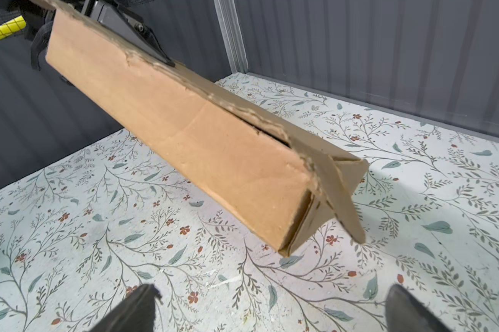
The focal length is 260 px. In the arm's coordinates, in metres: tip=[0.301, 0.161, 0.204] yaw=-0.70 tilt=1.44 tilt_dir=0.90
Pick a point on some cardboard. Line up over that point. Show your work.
Cardboard: at (280, 177)
Where the gripper would land: below the picture
Error right in the picture ≈ 0.008 m
Error up in the picture ≈ 0.051 m
Picture right, in the arm's axes = (cos(yaw), sin(yaw)) = (cos(-0.70), sin(-0.70)) = (0.765, -0.644)
Picture up, in the arm's axes = (-sin(yaw), cos(yaw)) = (0.644, 0.765)
Move = error right · picture right + error up · picture up = 0.008 · (0.765, -0.644) + 0.051 · (0.644, 0.765) = (0.039, 0.034) m
Target = tip + move = (0.301, 0.161) + (0.039, 0.034) = (0.340, 0.195) m
Length of the move = √(0.039² + 0.034²) = 0.052 m
Already lined up (within 0.02 m)? 0.052 ≥ 0.02, so no
